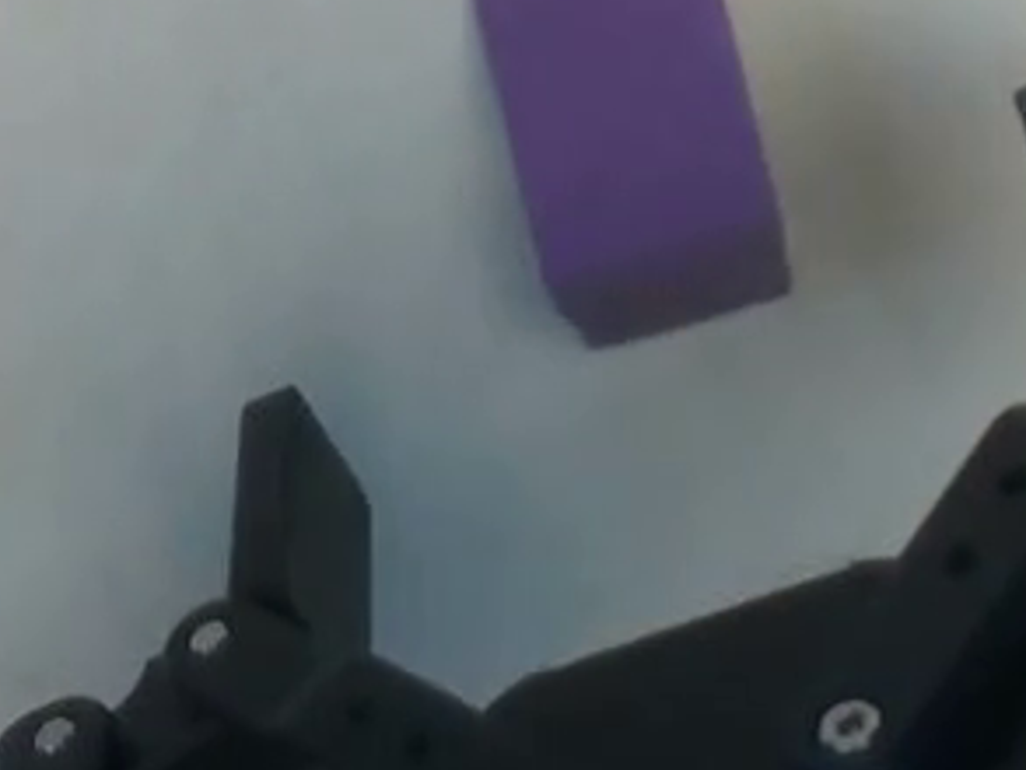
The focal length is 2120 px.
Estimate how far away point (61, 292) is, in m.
0.289
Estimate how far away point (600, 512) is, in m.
0.312
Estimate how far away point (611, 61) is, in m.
0.254
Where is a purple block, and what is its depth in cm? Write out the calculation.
Pixel: (642, 173)
Opposite edges: (513, 153), (747, 92)
Apparent size = sqrt((747 - 513)^2 + (153 - 92)^2) = 242 px
Real size: about 2.8 cm
Depth = focal length * real size / apparent size = 2120 * 2.8 / 242 = 24.5 cm
